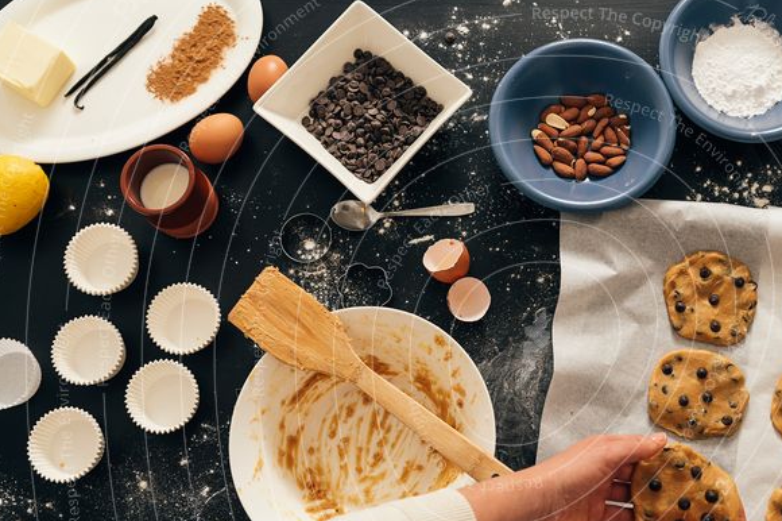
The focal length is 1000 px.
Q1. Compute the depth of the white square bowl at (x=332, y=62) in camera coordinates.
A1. About 88.1 centimeters.

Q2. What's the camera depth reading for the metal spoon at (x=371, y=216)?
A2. About 90.3 centimeters.

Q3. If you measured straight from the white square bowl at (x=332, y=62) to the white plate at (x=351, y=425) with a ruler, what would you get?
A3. About 32.2 centimeters.

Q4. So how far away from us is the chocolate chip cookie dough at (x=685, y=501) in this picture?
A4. About 87.9 centimeters.

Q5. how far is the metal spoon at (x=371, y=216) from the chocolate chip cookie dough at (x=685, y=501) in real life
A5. About 37.9 centimeters.

